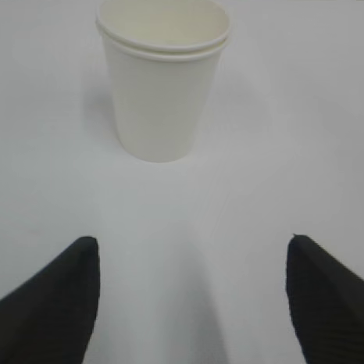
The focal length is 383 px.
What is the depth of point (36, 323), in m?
0.076
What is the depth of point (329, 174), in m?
0.257
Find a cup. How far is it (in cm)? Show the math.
Pixel: (162, 75)
Endpoints: (105, 54), (209, 90)
Size in the image = √((209 - 105)² + (90 - 54)²) = 110 px
Actual size ≈ 6.1 cm
Distance = focal length · actual size / size in the image = 383 · 6.1 / 110 = 21.2 cm
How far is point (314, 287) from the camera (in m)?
0.097
